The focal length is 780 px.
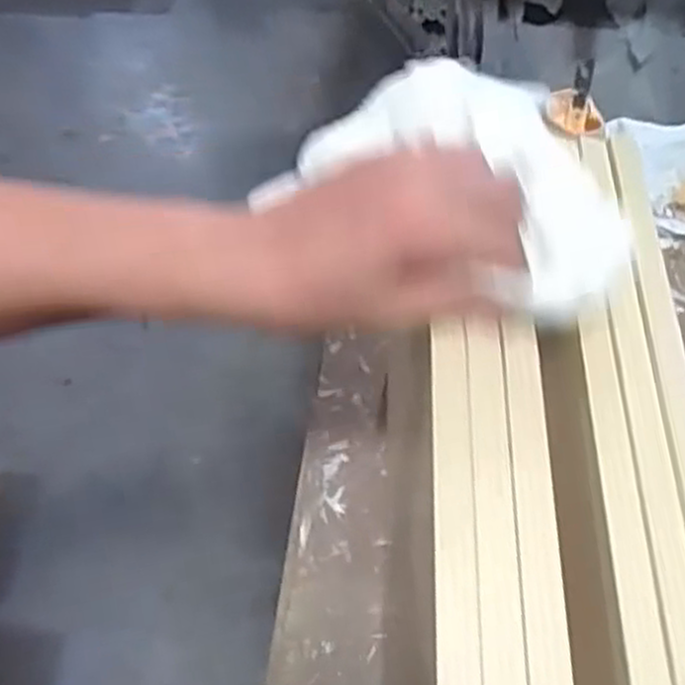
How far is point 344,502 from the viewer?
51.2cm

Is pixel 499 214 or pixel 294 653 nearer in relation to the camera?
pixel 499 214

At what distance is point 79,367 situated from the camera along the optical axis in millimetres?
1721

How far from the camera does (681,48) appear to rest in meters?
1.54

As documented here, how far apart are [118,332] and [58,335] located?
0.376 ft

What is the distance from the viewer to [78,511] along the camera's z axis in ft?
5.35

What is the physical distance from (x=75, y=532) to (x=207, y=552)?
0.26m

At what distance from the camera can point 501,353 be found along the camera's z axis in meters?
0.33

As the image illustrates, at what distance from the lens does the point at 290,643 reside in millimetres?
454

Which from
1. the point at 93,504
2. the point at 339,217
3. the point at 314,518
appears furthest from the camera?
the point at 93,504

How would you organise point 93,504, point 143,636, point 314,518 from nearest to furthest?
1. point 314,518
2. point 143,636
3. point 93,504

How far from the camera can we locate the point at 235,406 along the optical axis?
1.67 m

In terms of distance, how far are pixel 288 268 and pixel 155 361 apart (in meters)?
1.45

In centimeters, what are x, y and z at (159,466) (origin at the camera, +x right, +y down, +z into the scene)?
(-36.5, 25.9, 165.8)

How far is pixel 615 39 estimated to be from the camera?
5.104ft

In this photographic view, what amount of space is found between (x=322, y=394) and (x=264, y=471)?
1068mm

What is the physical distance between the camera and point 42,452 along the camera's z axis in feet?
5.53

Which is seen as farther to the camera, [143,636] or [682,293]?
[143,636]

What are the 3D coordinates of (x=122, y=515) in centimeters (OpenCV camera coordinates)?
(-43.1, 34.9, 161.9)

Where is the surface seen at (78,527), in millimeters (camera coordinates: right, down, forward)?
(-512, 370, 1614)

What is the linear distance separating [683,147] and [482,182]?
45.3cm

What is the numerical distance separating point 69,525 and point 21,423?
0.24m

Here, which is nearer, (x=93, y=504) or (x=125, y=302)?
(x=125, y=302)
